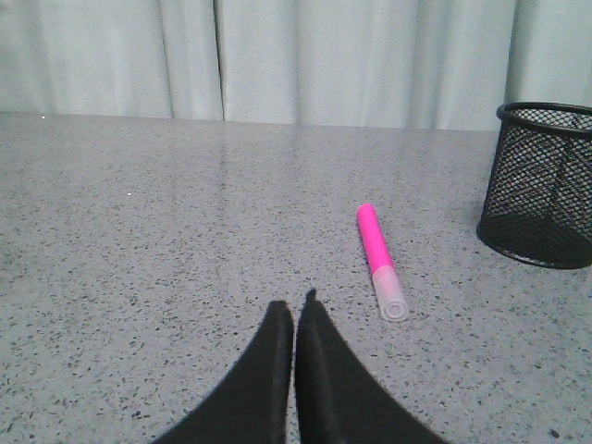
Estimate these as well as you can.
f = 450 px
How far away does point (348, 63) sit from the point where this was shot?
Point (348, 63) lies at roughly 632 millimetres from the camera.
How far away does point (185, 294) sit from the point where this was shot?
Point (185, 294) lies at roughly 269 millimetres from the camera.
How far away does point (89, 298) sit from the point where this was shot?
Point (89, 298) lies at roughly 263 millimetres from the camera.
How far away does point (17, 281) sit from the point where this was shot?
Point (17, 281) lies at roughly 276 millimetres from the camera.
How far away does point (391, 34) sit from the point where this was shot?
Point (391, 34) lies at roughly 597 millimetres from the camera.
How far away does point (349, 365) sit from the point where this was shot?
Point (349, 365) lies at roughly 82 millimetres from the camera.
